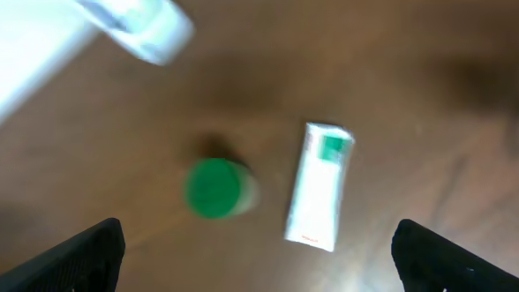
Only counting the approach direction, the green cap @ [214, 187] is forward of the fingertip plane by 6.9 inches.
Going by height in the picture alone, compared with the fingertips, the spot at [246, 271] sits lower.
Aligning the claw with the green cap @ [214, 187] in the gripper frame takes 1.7 inches left and 4.4 inches down.
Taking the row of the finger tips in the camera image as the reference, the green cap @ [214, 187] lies above it.
